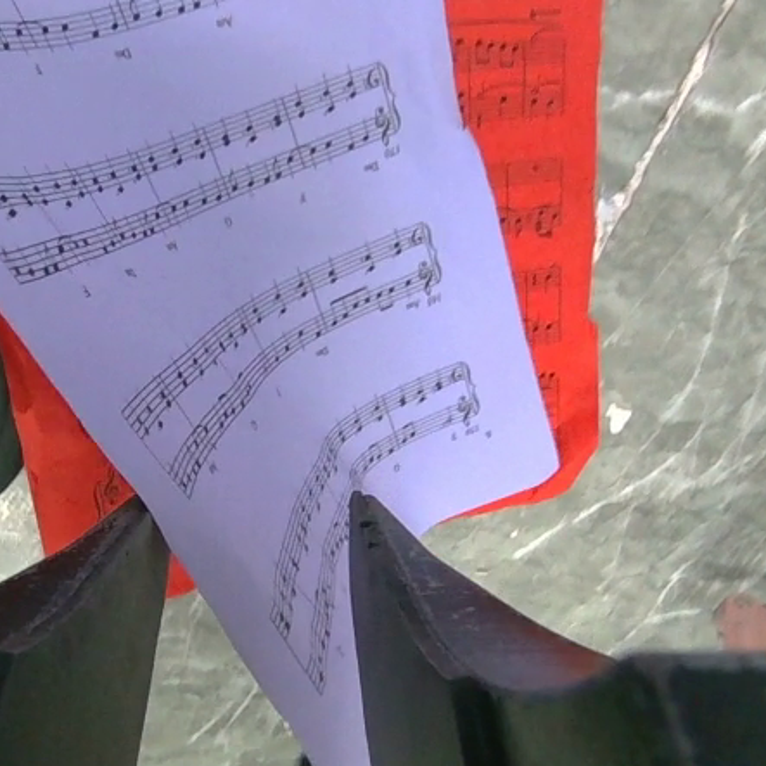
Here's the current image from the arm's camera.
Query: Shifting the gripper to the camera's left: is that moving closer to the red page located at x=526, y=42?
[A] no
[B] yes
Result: A
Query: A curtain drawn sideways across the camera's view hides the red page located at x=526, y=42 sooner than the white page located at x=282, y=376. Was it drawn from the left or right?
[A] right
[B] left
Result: A
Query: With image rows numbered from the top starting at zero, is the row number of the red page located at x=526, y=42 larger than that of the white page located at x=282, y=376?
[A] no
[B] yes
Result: A
